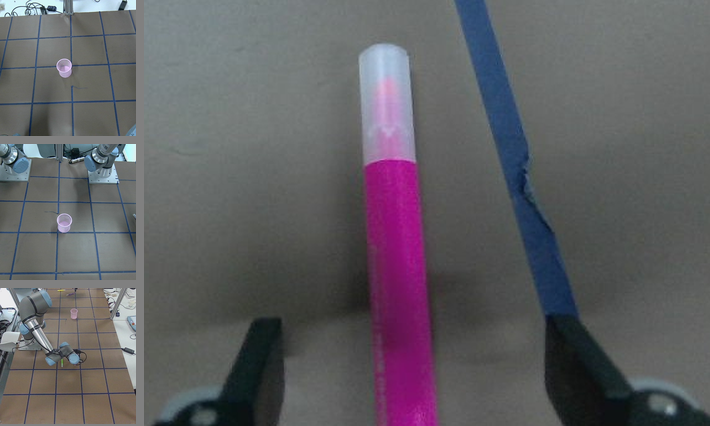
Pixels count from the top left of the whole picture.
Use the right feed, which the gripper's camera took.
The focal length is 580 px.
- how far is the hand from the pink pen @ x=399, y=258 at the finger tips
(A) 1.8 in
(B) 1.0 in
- B
